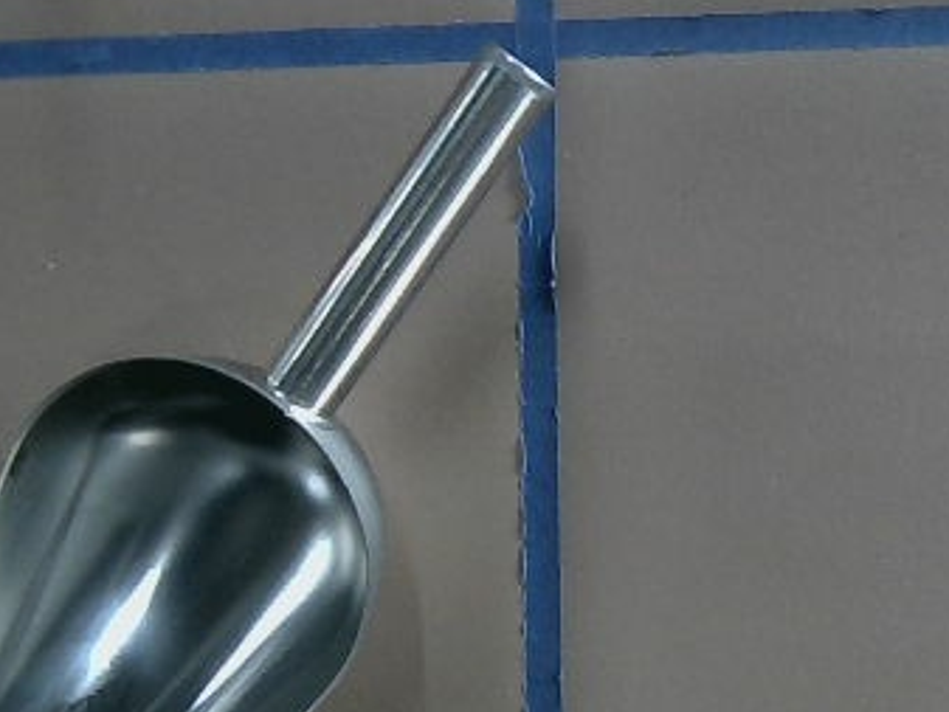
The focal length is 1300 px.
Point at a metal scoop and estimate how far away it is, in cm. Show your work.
Location: (159, 620)
Edge pixels: (76, 380), (372, 491)
Span in pixels = sqrt((372 - 76)^2 + (491 - 380)^2) = 316 px
Actual span ≈ 7.6 cm
Depth = focal length * actual span / span in pixels = 1300 * 7.6 / 316 = 31.3 cm
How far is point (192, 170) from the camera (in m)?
0.35
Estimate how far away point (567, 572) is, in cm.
34.9
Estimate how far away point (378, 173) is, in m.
0.35
